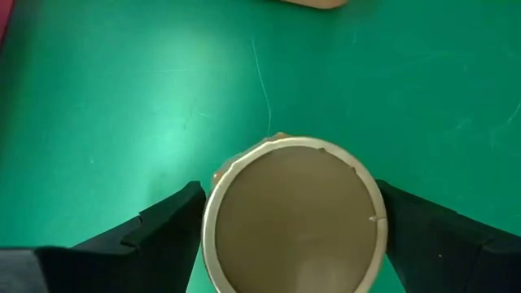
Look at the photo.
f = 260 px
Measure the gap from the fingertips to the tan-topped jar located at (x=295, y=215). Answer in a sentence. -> From the fingertips, the distance to the tan-topped jar located at (x=295, y=215) comes to 0.019 metres.
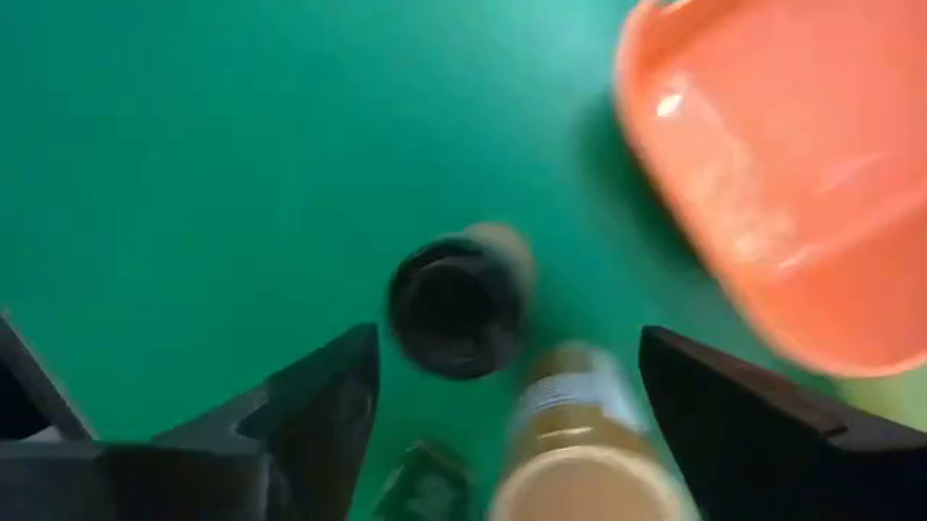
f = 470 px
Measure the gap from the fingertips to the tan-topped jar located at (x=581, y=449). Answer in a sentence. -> From the fingertips, the distance to the tan-topped jar located at (x=581, y=449) comes to 0.050 metres.
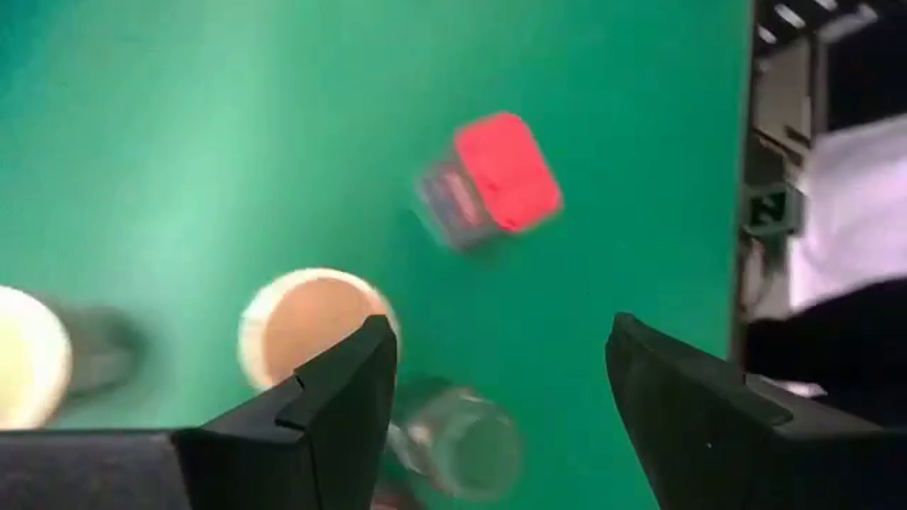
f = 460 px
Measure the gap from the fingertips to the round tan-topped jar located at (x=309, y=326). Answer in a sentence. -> From the fingertips, the distance to the round tan-topped jar located at (x=309, y=326) comes to 0.107 metres.
